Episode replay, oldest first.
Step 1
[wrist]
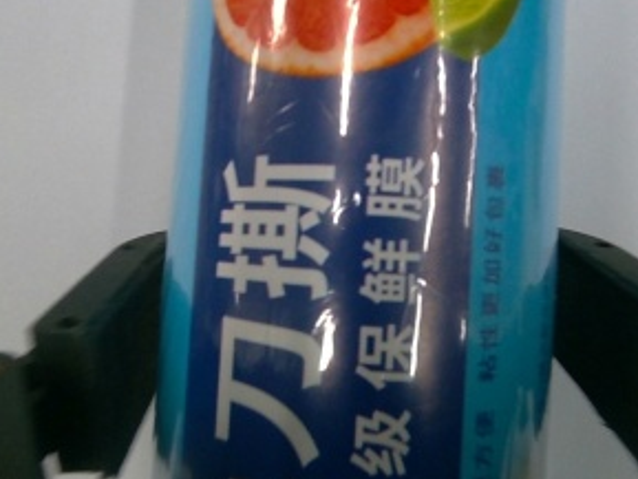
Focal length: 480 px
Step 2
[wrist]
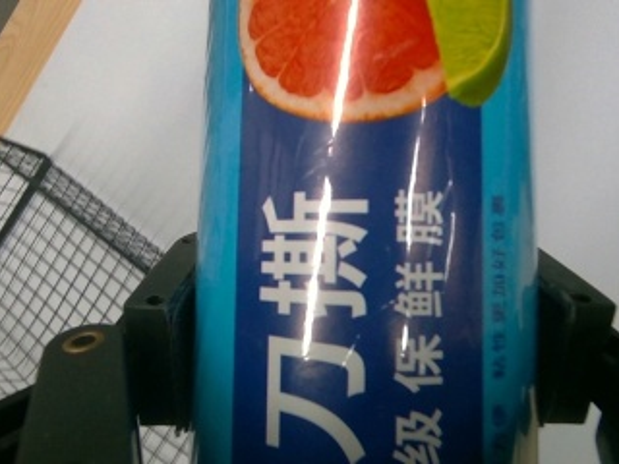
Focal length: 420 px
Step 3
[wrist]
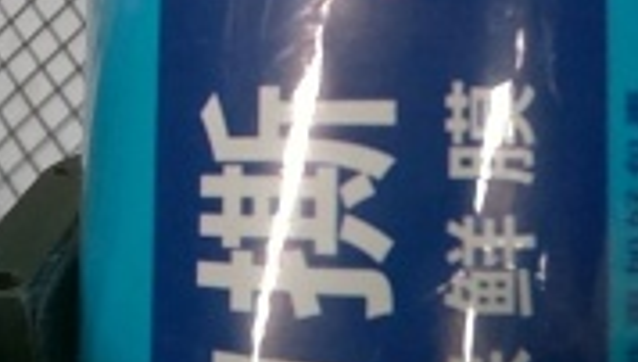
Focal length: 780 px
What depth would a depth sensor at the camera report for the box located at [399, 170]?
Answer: 61 mm.
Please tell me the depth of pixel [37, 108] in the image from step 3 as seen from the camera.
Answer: 310 mm.
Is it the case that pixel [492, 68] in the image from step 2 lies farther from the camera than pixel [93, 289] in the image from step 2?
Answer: No.
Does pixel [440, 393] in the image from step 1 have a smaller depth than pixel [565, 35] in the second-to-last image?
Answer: Yes.
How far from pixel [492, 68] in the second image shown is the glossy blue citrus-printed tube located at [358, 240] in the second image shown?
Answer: 32 mm.
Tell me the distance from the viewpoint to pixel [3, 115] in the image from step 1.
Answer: 150 mm.
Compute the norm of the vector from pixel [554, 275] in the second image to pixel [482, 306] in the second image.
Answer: 28 mm.
